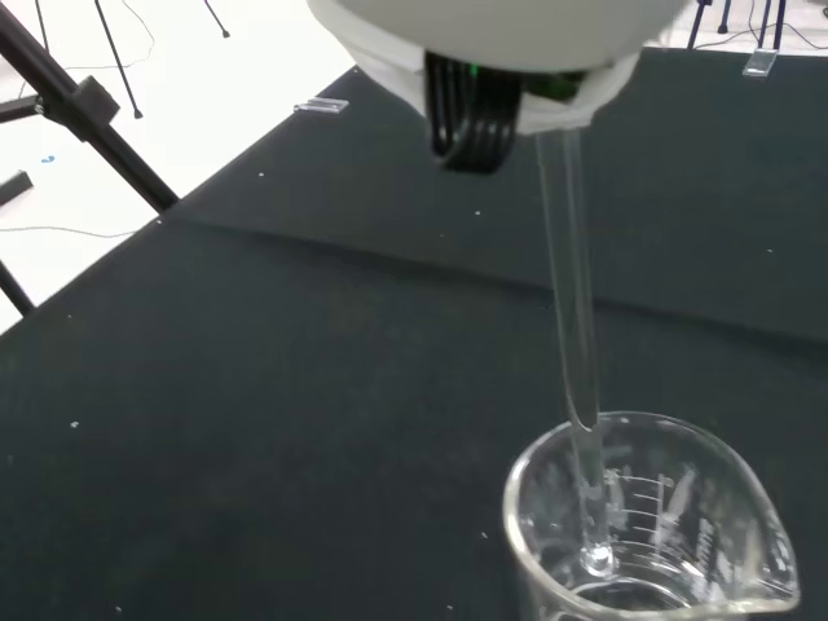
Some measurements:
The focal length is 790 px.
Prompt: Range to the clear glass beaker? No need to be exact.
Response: Estimated at 0.24 metres.

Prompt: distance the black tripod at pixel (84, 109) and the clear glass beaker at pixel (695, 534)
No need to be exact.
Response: roughly 0.48 metres

